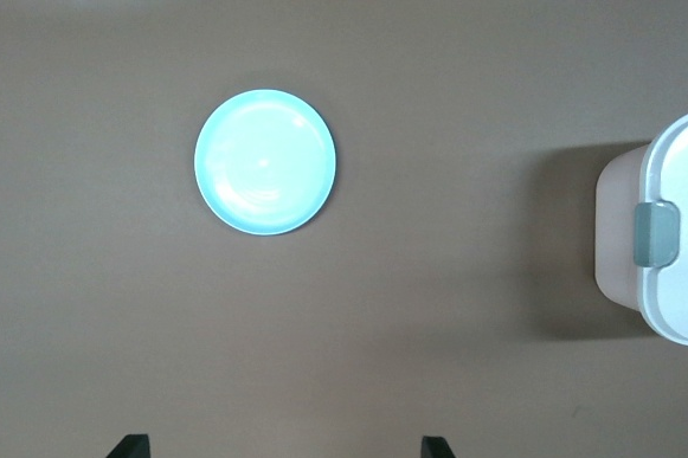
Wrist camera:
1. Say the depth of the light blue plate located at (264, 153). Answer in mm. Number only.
606
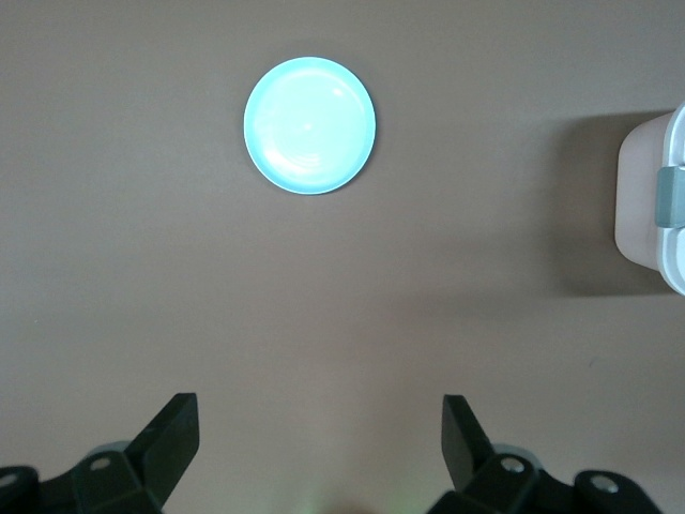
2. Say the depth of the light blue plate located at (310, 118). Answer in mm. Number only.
585
